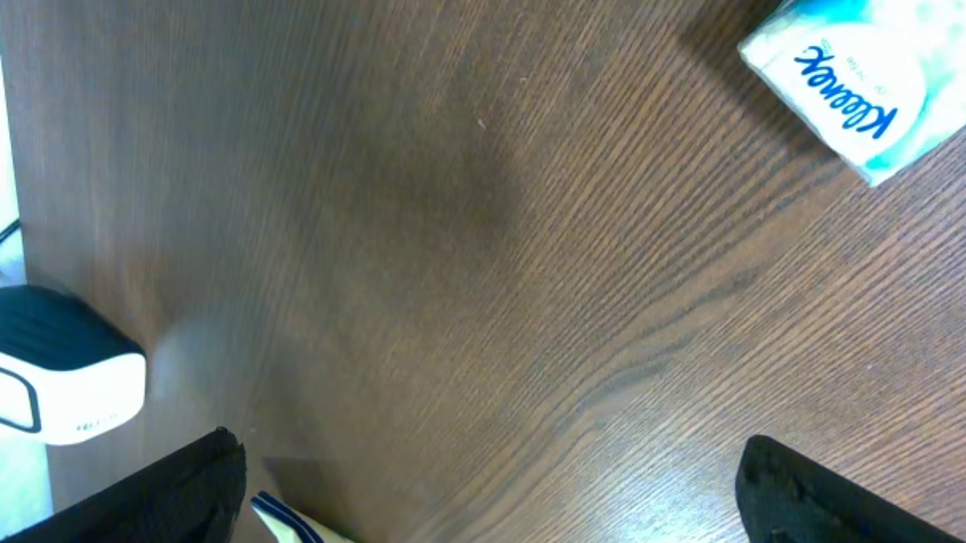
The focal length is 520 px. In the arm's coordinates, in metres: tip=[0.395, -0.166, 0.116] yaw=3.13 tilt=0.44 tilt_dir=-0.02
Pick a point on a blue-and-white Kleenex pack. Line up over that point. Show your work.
Blue-and-white Kleenex pack: at (877, 56)
Going straight down, the gripper lands at: (628, 242)
Error right in the image ≈ 0.057 m
Error up in the image ≈ 0.068 m
Image right, in the arm's axes = (cos(yaw), sin(yaw)) = (cos(3.13), sin(3.13)) = (-1.000, 0.012)
Image up, in the arm's axes = (-sin(yaw), cos(yaw)) = (-0.012, -1.000)
Move = error right · image right + error up · image up = 0.057 · (-1.000, 0.012) + 0.068 · (-0.012, -1.000) = (-0.058, -0.067) m
Target = tip + move = (0.395, -0.166) + (-0.058, -0.067) = (0.337, -0.233) m
Distance to move = √((-0.058)² + (-0.067)²) = 0.089 m
Lined up already (within 0.02 m)? 0.089 ≥ 0.02, so no
